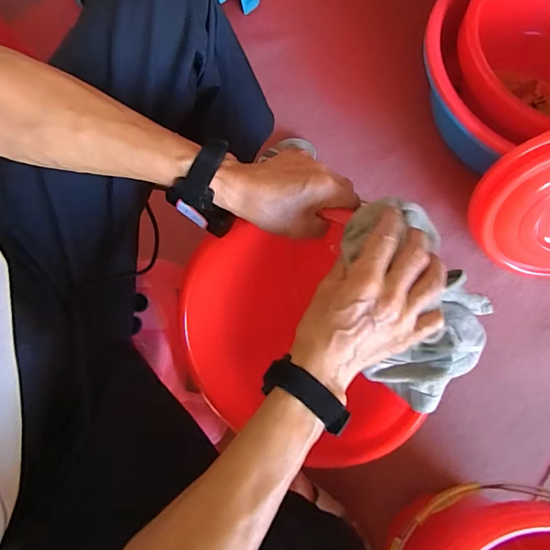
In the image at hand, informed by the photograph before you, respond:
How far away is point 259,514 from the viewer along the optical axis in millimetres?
315

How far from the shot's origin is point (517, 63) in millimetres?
885

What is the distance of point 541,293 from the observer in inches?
31.08

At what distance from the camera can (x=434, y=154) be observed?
0.857 metres

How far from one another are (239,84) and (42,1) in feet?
2.581

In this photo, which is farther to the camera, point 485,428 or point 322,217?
point 485,428

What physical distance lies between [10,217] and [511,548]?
2.848ft

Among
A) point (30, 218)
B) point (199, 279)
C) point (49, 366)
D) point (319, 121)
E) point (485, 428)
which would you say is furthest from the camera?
point (319, 121)

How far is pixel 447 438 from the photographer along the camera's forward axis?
2.466ft

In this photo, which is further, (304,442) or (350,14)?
(350,14)

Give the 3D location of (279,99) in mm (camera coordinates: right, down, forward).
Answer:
(12, -408, 952)

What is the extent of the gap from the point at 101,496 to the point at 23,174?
306 millimetres

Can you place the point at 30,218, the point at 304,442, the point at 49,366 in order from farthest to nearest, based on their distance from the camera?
1. the point at 30,218
2. the point at 49,366
3. the point at 304,442

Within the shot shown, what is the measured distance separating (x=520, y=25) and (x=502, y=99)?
11.58 inches

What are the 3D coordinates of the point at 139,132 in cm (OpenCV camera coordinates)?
(-11.5, -12.5, 37.1)

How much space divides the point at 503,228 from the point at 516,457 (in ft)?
1.274

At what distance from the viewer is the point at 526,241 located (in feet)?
2.371

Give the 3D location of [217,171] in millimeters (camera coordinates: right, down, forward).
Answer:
(-50, -94, 381)

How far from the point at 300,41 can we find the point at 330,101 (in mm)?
189

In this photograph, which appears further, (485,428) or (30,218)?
(485,428)

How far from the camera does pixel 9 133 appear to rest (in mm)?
357

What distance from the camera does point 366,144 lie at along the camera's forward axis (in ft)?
2.972

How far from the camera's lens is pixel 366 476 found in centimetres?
75.5
